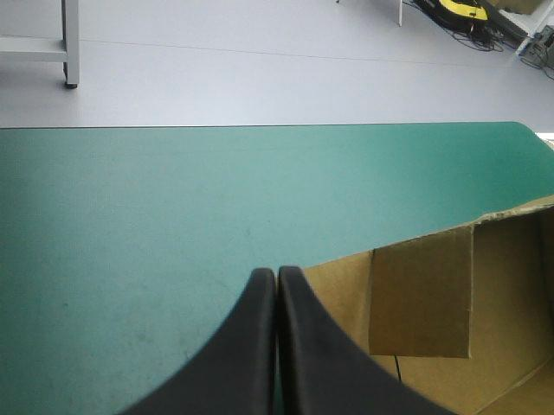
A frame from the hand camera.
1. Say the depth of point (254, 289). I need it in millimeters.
101 millimeters
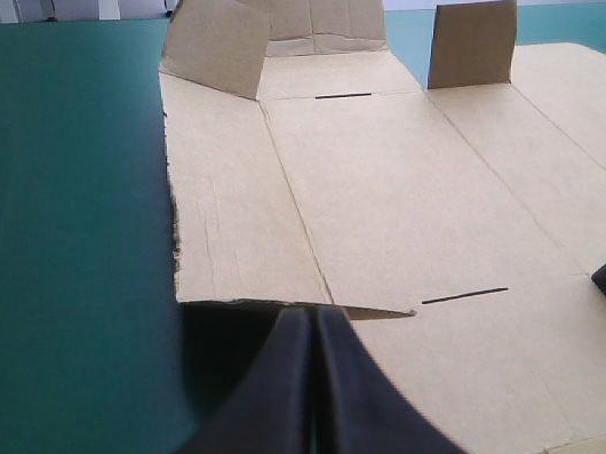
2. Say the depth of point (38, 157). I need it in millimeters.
468 millimeters
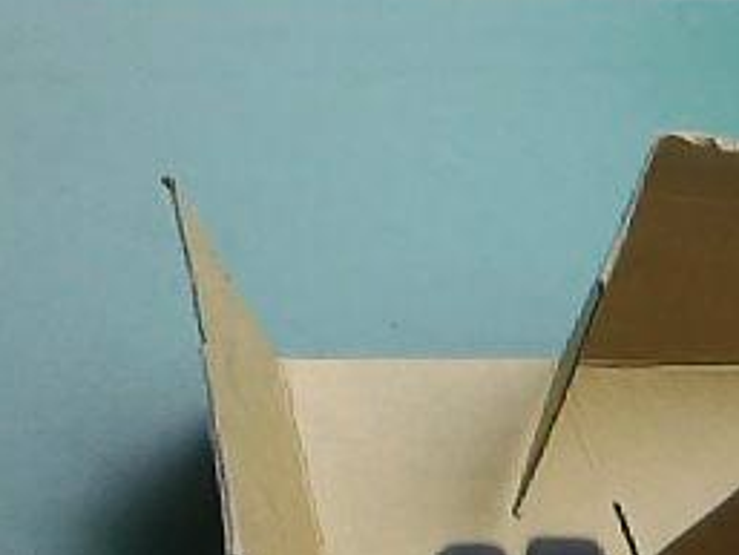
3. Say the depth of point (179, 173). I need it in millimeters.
531 millimeters
